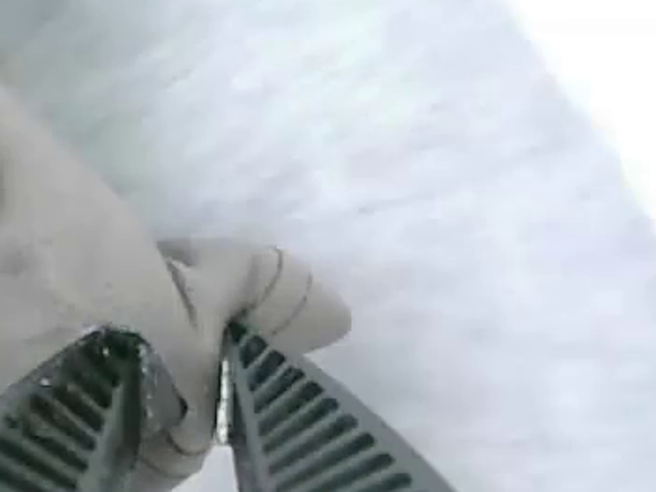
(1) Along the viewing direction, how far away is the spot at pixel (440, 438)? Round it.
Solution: 41 cm.
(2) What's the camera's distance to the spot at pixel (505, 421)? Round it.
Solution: 43 cm.
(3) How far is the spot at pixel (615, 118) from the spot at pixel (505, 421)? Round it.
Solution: 18 cm.
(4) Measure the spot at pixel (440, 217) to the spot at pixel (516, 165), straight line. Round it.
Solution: 6 cm.
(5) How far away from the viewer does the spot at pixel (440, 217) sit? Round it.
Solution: 42 cm.
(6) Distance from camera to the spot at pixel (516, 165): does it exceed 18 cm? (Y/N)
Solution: Y.
